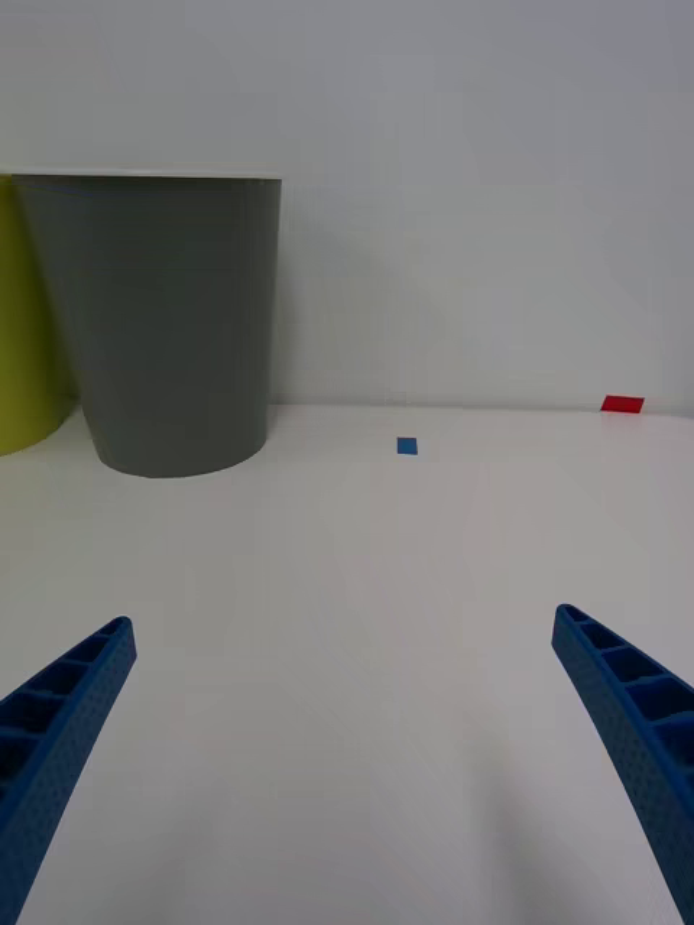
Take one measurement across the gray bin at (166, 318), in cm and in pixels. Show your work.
Physical size ≈ 22.9 cm
Edges: (142, 476), (147, 177)
Apparent size = √((147 − 142)² + (476 − 177)²) = 299 px
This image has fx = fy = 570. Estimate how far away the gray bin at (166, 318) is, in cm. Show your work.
Distance = focal length × physical size / apparent size = 570 × 22.9 / 299 = 43.7 cm
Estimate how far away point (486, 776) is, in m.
0.24
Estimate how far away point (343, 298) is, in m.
0.59
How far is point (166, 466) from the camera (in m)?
0.47
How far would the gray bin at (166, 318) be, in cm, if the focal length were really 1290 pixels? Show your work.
Distance = focal length × physical size / apparent size = 1290 × 22.9 / 299 = 98.8 cm
